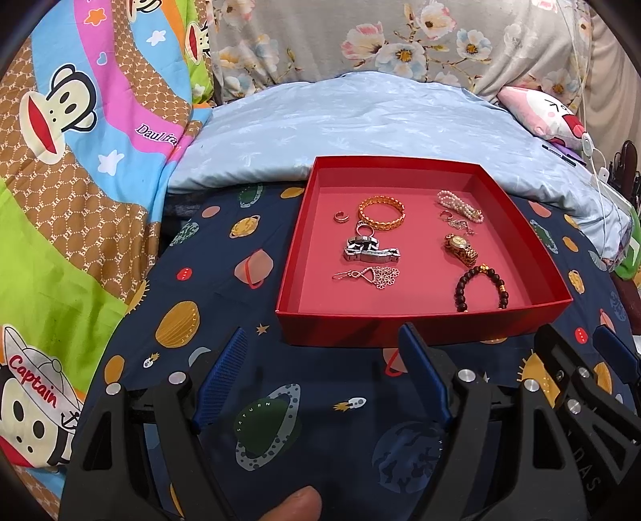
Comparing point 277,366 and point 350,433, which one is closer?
point 350,433

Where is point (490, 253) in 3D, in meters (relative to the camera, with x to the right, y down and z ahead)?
(0.191, -0.008, 0.231)

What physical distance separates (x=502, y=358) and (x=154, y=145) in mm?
629

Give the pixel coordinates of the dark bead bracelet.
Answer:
[480,287]

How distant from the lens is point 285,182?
0.364 metres

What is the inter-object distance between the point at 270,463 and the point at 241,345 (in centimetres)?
10.0

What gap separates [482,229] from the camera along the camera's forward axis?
0.258 m

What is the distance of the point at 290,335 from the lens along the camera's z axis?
168mm

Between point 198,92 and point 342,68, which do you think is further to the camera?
point 342,68

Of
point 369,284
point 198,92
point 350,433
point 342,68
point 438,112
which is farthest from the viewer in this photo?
point 342,68

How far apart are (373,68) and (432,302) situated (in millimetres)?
1041

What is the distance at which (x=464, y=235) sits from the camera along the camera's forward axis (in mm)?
253

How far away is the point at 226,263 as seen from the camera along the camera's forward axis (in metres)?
0.254

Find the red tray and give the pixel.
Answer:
(421, 325)

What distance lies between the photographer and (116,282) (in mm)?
261

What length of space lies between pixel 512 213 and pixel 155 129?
25.99 inches

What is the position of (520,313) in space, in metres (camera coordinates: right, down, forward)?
(0.143, 0.038, 0.131)

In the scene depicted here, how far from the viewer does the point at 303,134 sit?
0.413 meters

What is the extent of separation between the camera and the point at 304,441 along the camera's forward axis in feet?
0.432
